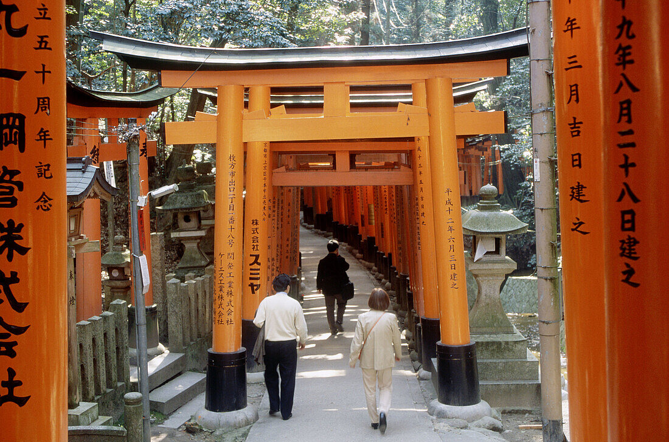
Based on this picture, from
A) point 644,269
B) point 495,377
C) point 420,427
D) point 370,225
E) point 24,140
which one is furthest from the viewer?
point 370,225

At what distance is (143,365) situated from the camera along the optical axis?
621 centimetres

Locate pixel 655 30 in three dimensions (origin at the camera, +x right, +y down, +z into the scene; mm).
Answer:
(1079, -643, 2102)

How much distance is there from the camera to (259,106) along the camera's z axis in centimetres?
825

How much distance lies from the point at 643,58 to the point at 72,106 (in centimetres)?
909

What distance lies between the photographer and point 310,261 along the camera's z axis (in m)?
23.4

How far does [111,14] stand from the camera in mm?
16125

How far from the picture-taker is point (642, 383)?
2.16 m

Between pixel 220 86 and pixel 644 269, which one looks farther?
pixel 220 86

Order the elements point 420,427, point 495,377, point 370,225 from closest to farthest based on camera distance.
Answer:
point 420,427 < point 495,377 < point 370,225

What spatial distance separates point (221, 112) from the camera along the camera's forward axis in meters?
7.52

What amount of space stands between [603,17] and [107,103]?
28.6ft

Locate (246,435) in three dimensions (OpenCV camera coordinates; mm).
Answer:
(-984, 2398, 6996)

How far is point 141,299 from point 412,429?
10.6ft

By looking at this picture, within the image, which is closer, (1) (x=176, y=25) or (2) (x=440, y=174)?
(2) (x=440, y=174)

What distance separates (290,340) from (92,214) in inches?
190

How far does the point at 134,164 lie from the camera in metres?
6.34

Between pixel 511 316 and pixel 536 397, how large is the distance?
27.3 feet

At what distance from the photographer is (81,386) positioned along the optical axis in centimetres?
679

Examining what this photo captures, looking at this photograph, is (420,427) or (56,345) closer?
(56,345)

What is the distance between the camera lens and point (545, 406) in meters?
5.34

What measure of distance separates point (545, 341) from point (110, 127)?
7.14 m

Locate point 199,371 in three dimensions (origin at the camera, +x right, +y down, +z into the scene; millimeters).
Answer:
(-2148, 2396, 9961)
